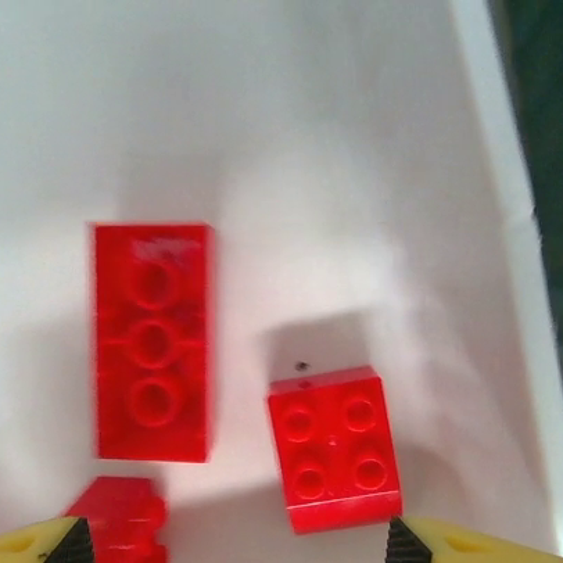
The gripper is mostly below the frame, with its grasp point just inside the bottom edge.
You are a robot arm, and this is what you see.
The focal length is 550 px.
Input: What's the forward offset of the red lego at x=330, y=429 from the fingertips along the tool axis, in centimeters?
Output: Roughly 5.3 centimeters ahead of the tips.
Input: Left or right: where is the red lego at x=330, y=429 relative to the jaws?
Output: Right for the red lego at x=330, y=429.
